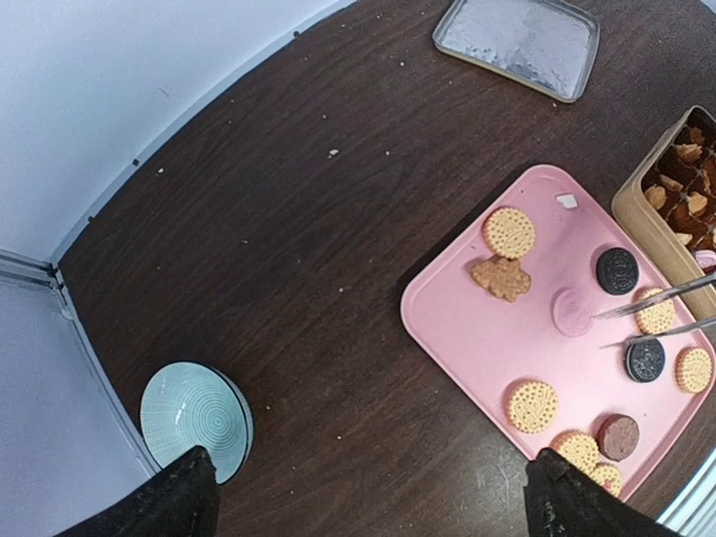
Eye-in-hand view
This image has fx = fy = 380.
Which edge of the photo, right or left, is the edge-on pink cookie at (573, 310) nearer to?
right
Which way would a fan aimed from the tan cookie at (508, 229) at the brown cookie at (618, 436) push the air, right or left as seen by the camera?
right
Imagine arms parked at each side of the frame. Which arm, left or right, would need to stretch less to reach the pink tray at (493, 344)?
right
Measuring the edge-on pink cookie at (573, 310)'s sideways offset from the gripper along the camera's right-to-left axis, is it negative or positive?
negative
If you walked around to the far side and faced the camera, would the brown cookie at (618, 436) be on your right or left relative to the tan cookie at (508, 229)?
left
